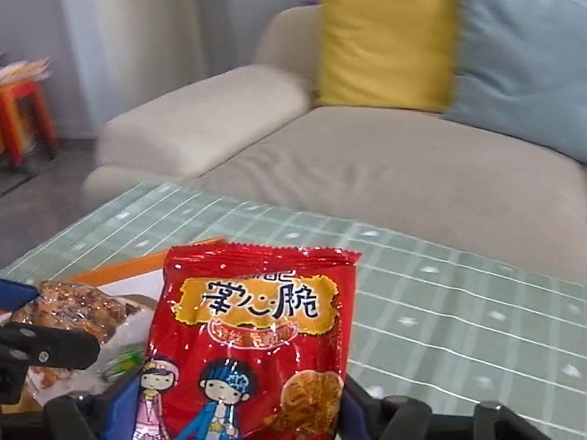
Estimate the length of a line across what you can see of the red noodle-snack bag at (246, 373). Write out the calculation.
Physical size ≈ 6.0 cm
Endpoints: (143, 363), (344, 383)
Size in the image = √((344 - 143)² + (383 - 363)²) = 202 px
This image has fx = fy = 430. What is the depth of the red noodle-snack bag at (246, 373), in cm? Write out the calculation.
Depth = focal length × physical size / size in the image = 430 × 6.0 / 202 = 12.8 cm
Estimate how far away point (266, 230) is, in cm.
58.3
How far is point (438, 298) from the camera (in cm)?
43.1
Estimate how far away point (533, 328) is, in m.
0.372
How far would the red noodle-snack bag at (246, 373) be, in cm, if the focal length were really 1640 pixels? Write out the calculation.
Depth = focal length × physical size / size in the image = 1640 × 6.0 / 202 = 48.7 cm
